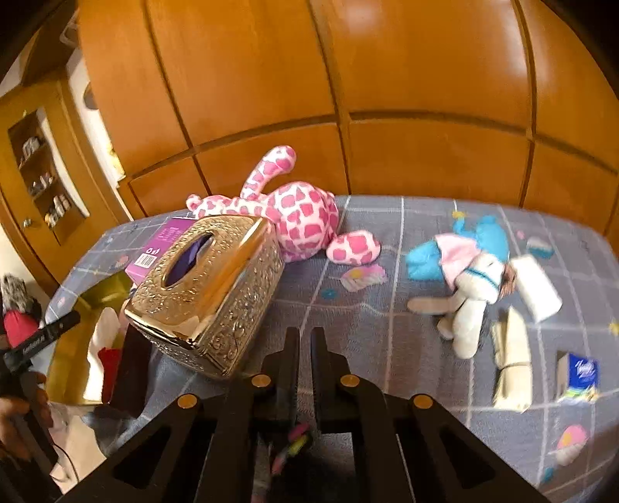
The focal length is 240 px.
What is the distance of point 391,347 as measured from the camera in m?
0.224

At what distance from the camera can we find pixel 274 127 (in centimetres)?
41.6

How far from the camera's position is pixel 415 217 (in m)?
0.359

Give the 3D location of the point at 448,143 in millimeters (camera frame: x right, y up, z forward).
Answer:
(264, 230, 330)

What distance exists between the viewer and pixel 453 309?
0.733ft

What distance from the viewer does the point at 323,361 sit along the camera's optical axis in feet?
0.312

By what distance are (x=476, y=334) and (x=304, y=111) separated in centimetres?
44.4

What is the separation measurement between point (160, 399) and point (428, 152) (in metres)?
0.567

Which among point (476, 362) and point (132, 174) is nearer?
point (476, 362)

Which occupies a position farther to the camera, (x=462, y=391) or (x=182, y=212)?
(x=182, y=212)

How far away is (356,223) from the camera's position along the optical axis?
1.243ft

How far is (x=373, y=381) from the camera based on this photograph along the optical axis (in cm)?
20.3

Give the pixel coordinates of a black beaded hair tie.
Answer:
[291,447]

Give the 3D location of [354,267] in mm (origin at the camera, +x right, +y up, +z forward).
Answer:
(68, 3, 315)

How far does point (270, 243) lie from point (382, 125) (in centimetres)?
30.6

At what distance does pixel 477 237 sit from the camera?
0.765ft

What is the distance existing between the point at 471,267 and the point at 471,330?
68 millimetres

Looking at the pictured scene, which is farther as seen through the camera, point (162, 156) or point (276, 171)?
point (162, 156)
